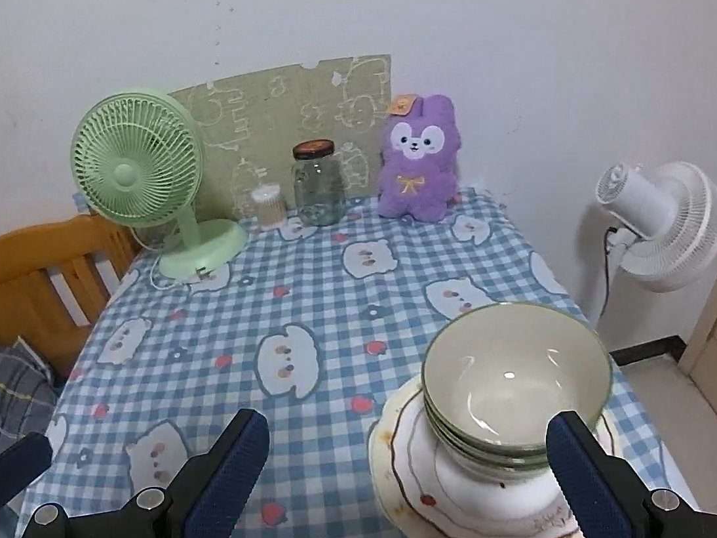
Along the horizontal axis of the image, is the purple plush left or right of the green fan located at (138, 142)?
right
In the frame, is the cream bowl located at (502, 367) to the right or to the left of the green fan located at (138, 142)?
right
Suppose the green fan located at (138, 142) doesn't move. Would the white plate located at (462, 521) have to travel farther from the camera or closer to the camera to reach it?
farther
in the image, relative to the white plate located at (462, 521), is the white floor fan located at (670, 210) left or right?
right
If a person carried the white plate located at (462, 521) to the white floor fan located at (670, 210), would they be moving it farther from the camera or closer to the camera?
farther
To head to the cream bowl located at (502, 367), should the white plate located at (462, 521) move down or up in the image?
up
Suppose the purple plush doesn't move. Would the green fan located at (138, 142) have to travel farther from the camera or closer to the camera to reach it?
farther
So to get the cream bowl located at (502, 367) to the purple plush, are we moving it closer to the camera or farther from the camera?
farther
